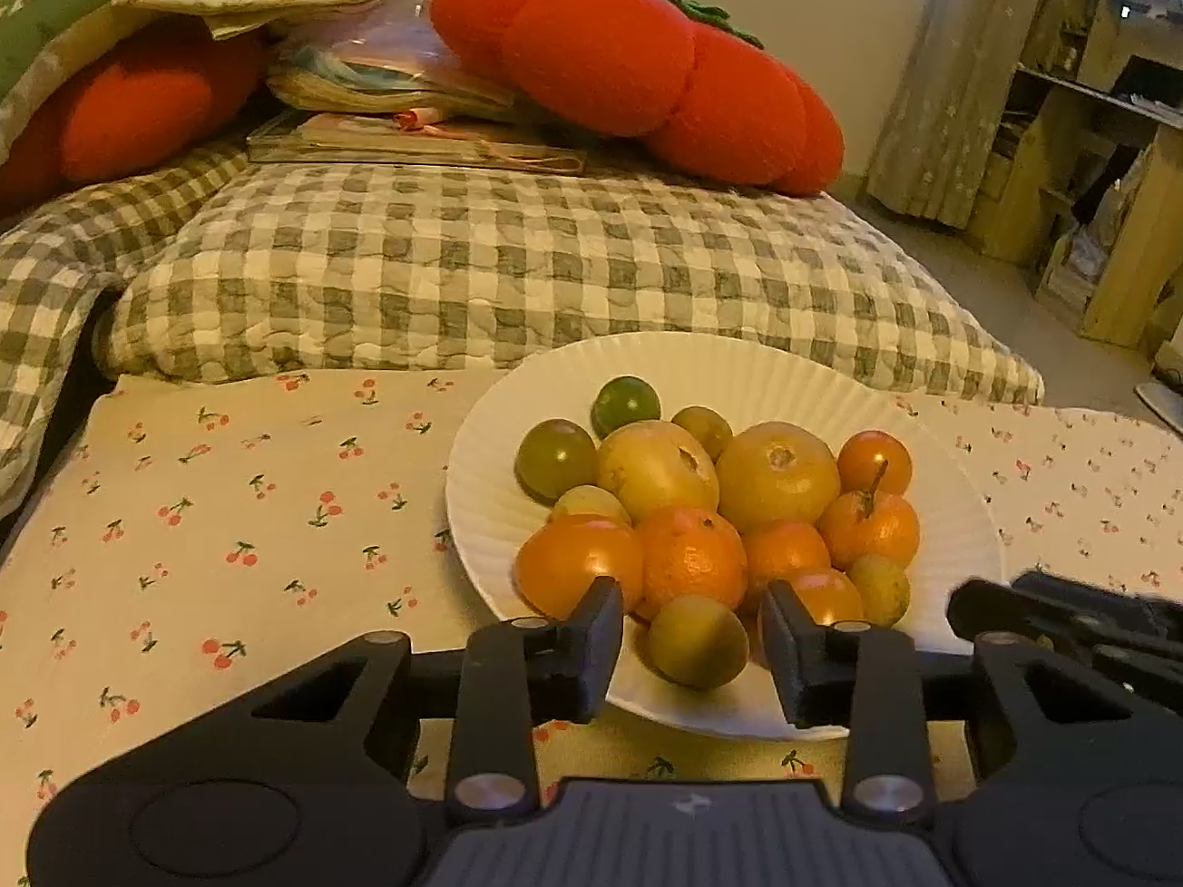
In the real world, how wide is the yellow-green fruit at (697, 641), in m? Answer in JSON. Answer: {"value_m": 0.029}
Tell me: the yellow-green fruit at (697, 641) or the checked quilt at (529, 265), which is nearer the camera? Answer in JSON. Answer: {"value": "yellow-green fruit"}
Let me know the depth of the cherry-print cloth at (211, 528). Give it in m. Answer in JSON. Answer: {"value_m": 0.219}
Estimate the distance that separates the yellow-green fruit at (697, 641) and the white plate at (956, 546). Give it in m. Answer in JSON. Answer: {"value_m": 0.124}
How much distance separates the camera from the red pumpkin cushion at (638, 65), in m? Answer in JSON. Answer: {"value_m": 0.386}
